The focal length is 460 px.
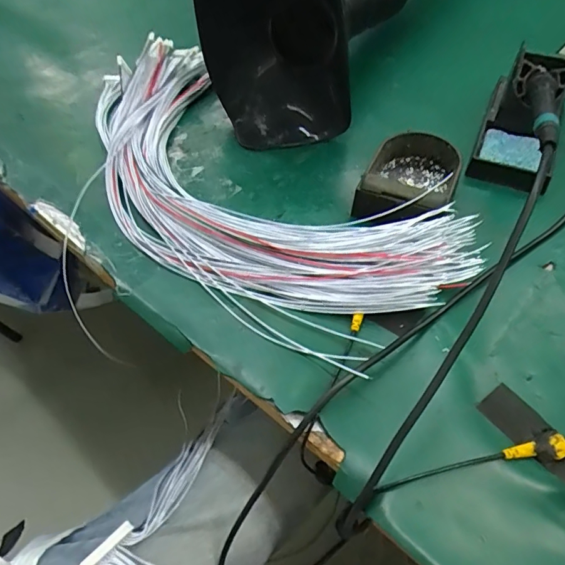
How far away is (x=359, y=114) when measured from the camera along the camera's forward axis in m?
0.456

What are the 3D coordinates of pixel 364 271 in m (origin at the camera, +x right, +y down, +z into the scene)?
(0.061, -0.008, 0.341)

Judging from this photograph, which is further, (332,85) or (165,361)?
(165,361)

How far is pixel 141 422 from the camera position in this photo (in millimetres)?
1294

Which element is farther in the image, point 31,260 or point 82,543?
point 31,260

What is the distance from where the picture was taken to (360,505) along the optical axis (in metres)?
0.265

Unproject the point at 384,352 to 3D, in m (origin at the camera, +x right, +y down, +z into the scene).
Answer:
(0.069, 0.047, 0.306)

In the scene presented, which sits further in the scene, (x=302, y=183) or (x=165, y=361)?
(x=165, y=361)

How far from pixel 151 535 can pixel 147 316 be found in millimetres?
181

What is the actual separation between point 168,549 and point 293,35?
1.541 feet

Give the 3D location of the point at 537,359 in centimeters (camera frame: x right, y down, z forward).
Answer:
(17.4, 5.2, 30.8)

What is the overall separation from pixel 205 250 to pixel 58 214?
0.152 metres

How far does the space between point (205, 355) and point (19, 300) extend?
527mm

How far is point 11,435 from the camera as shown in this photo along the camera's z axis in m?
1.242

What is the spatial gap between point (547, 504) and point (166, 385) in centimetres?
114.7

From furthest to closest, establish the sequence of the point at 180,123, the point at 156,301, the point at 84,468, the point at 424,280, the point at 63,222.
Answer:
the point at 84,468 → the point at 180,123 → the point at 63,222 → the point at 156,301 → the point at 424,280

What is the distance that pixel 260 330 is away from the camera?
339mm

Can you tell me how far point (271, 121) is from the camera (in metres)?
0.466

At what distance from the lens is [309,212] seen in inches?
15.95

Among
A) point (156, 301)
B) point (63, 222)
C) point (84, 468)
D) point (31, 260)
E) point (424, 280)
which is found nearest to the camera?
point (424, 280)

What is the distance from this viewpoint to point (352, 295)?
33.6cm

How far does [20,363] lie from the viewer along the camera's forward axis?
122.3cm

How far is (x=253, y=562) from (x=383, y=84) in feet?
1.599
